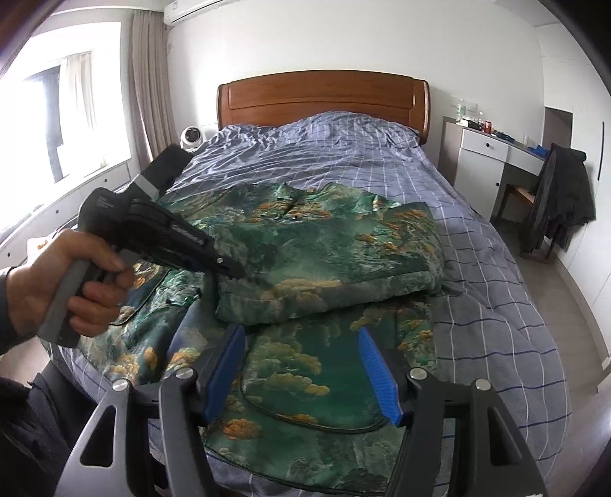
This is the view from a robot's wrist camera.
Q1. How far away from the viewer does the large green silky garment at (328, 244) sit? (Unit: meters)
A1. 0.311

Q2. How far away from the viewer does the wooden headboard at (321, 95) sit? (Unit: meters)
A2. 1.539

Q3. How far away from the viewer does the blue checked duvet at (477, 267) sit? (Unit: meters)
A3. 0.328

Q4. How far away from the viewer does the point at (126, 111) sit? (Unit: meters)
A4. 1.492

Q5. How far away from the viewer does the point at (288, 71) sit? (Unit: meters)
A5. 1.568

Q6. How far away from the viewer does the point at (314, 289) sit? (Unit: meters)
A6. 0.243

